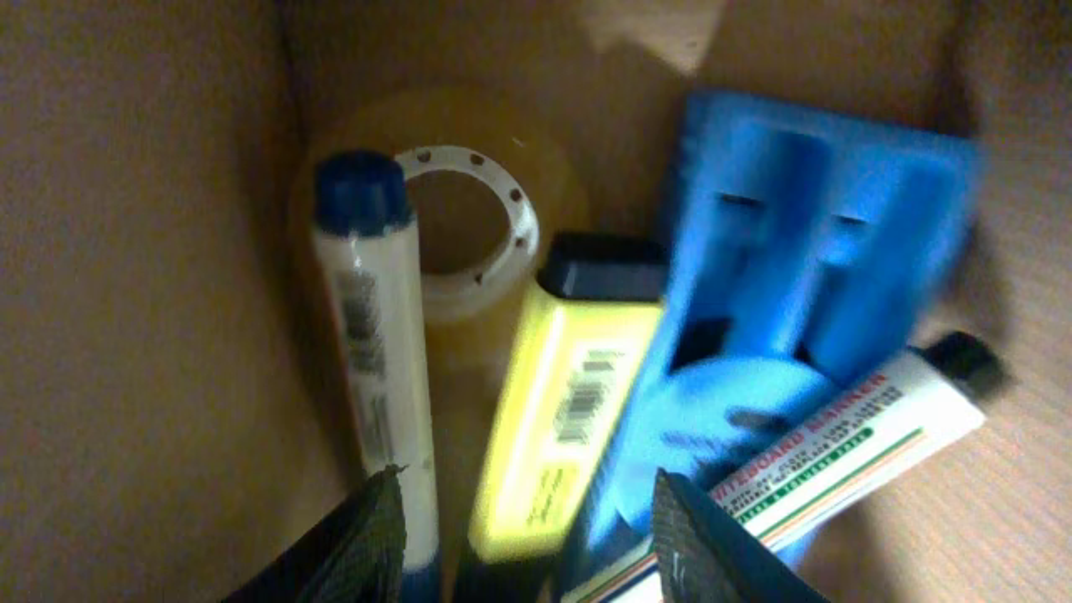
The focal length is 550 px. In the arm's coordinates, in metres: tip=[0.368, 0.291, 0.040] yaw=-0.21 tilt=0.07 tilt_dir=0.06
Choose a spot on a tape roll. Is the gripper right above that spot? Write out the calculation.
Tape roll: pixel (453, 218)
Where the gripper would land: (525, 445)
Error right in the picture ≈ -0.014 m
Error up in the picture ≈ 0.039 m
Picture right, in the arm's axes = (cos(yaw), sin(yaw)) = (cos(-0.21), sin(-0.21)) = (0.978, -0.208)
Picture up, in the arm's axes = (-sin(yaw), cos(yaw)) = (0.208, 0.978)
Move = error right × picture right + error up × picture up = -0.014 × (0.978, -0.208) + 0.039 × (0.208, 0.978) = (-0.006, 0.041) m
Target = tip + move = (0.368, 0.291) + (-0.006, 0.041) = (0.362, 0.332) m
Distance to move = √((-0.006)² + 0.041²) = 0.041 m
Lined up (within 0.02 m)? 0.041 ≥ 0.02, so no
